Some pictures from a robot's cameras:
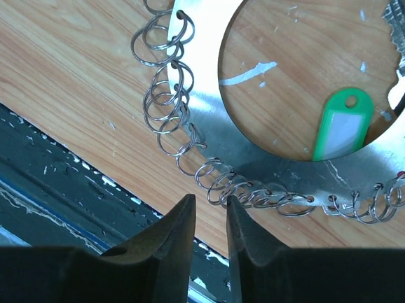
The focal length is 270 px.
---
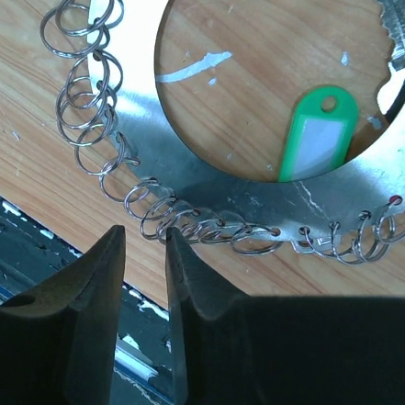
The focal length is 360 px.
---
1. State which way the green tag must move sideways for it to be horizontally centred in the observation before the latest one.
Left.
